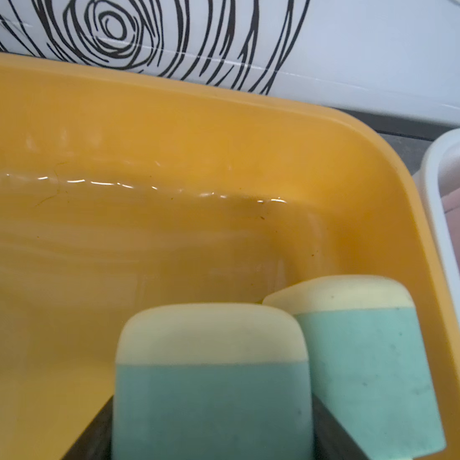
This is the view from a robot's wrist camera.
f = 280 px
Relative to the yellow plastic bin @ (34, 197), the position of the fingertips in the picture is lower.
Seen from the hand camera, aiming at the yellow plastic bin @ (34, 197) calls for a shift up.
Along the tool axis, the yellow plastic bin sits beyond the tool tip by 107 mm.
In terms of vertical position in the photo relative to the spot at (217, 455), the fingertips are further up.
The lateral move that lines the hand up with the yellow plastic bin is 110 mm to the left.
